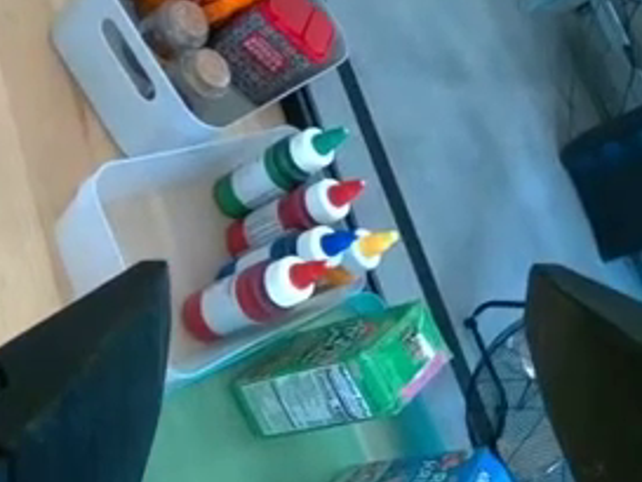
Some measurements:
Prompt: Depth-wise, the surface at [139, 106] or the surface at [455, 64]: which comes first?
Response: surface at [139, 106]

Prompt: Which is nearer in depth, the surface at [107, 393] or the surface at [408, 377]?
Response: surface at [107, 393]

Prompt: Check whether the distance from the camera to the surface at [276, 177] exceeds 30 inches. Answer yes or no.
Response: No

